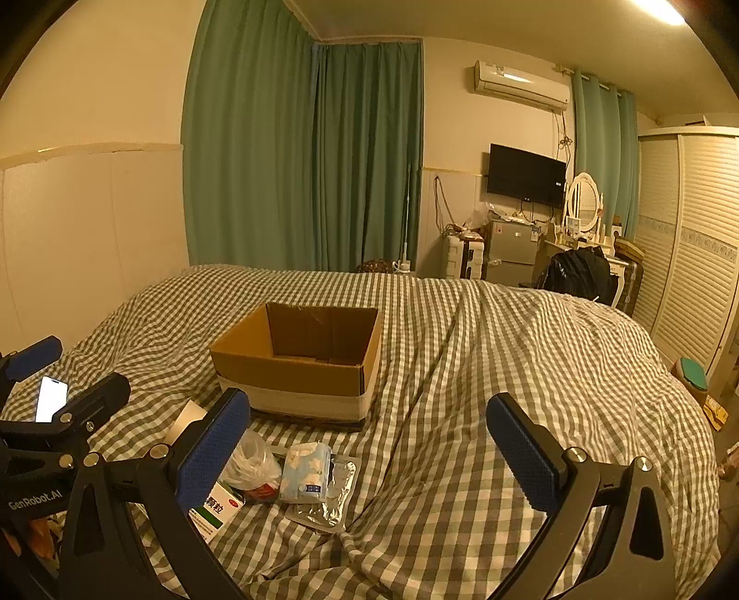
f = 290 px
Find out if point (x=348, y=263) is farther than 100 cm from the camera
yep

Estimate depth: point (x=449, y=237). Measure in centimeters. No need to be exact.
It's roughly 194 cm from the lens.

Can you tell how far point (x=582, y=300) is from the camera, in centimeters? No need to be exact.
The depth is 74 cm.

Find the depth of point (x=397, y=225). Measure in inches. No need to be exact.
Close to 95 in.

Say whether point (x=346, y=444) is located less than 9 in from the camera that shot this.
nope

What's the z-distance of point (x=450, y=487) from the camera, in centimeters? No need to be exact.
Looks like 20 cm.

